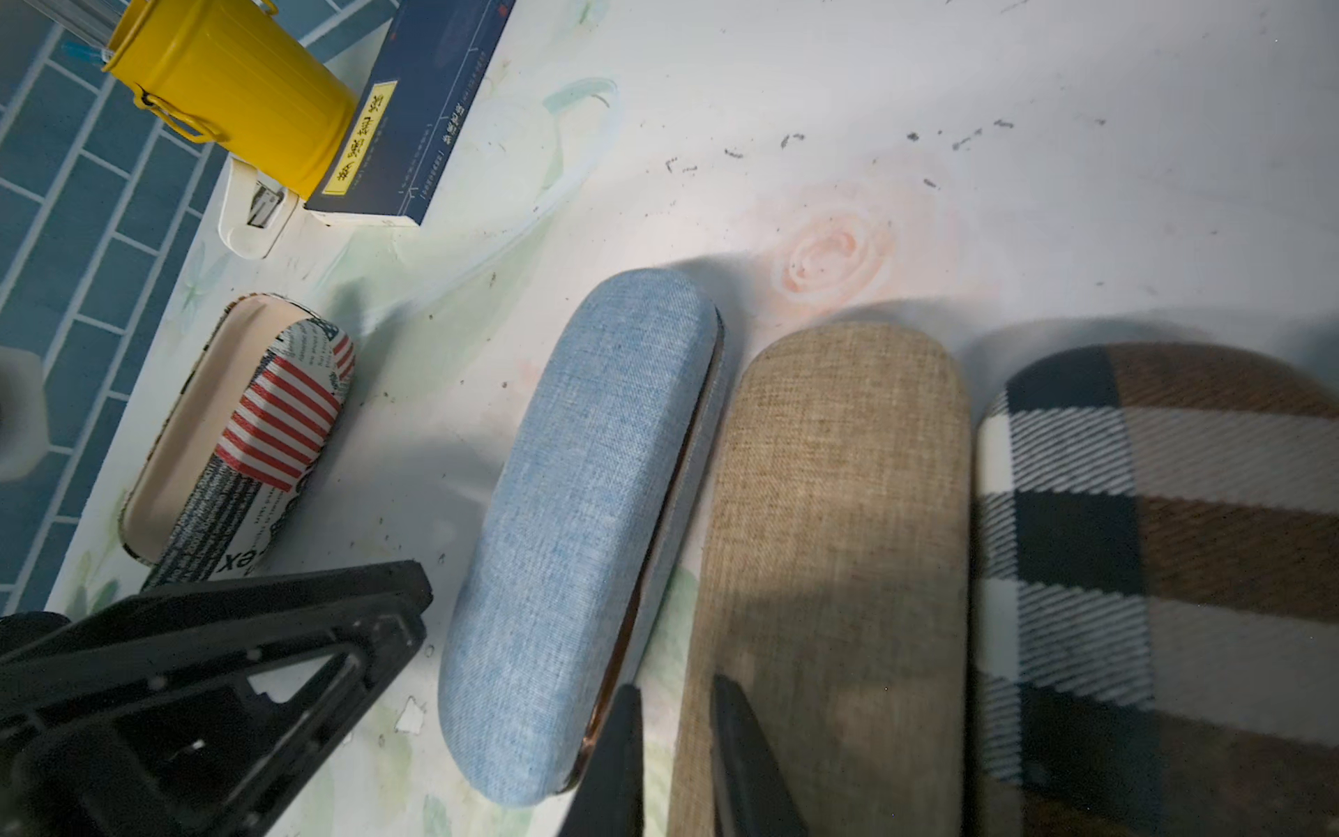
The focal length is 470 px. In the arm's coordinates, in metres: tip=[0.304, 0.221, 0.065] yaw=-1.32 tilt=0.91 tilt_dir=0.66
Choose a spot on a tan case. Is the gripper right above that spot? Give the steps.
Tan case: pixel (833, 508)
Spot straight below the gripper: (706, 686)
Error right in the picture ≈ 0.032 m
Error up in the picture ≈ 0.036 m
Picture right, in the arm's axes = (cos(yaw), sin(yaw)) = (cos(-1.32), sin(-1.32)) = (0.248, -0.969)
Picture up, in the arm's axes = (-sin(yaw), cos(yaw)) = (0.969, 0.248)
Move = error right × picture right + error up × picture up = 0.032 × (0.248, -0.969) + 0.036 × (0.969, 0.248) = (0.043, -0.022) m
Target = tip + move = (0.304, 0.221) + (0.043, -0.022) = (0.347, 0.199) m
Length of the move = √(0.043² + (-0.022)²) = 0.048 m
Lined up (within 0.02 m)? 0.048 ≥ 0.02, so no
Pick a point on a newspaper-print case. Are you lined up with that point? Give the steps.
Newspaper-print case: pixel (239, 434)
Spot straight below the gripper: (706, 686)
Error right in the picture ≈ -0.226 m
Error up in the picture ≈ 0.087 m
Picture right, in the arm's axes = (cos(yaw), sin(yaw)) = (cos(-1.32), sin(-1.32)) = (0.248, -0.969)
Picture up, in the arm's axes = (-sin(yaw), cos(yaw)) = (0.969, 0.248)
Move = error right × picture right + error up × picture up = -0.226 × (0.248, -0.969) + 0.087 × (0.969, 0.248) = (0.028, 0.241) m
Target = tip + move = (0.304, 0.221) + (0.028, 0.241) = (0.332, 0.462) m
Length of the move = √(0.028² + 0.241²) = 0.243 m
Lined up (within 0.02 m)? 0.243 ≥ 0.02, so no
